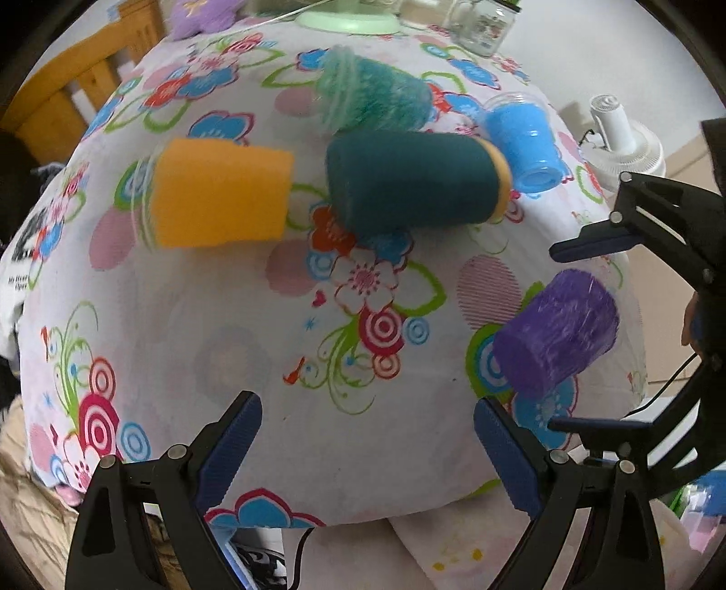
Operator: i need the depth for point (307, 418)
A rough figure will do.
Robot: Close to 15 cm.
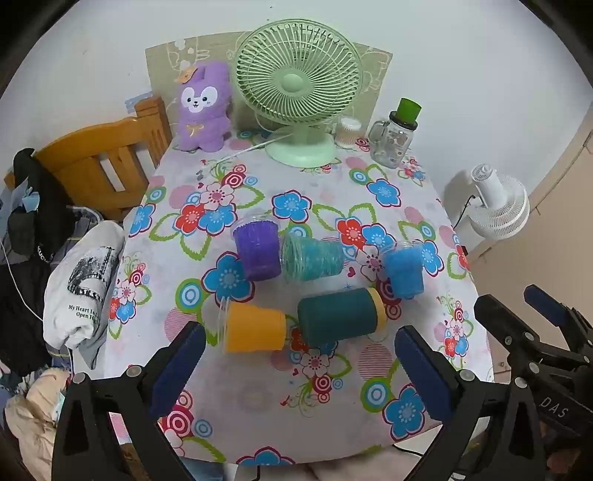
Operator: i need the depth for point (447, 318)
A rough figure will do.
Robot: Close to 34 cm.
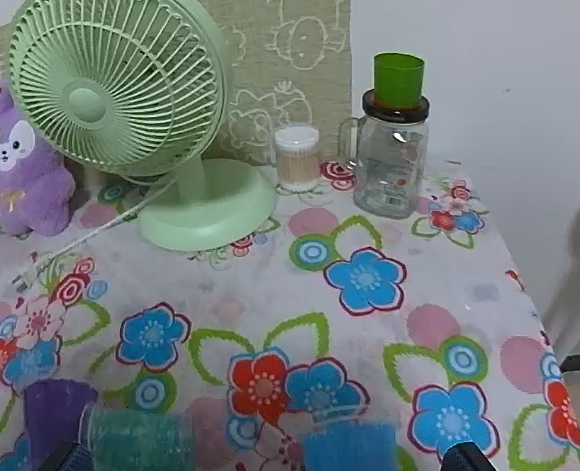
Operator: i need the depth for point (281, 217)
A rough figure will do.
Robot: Close to 52 cm.
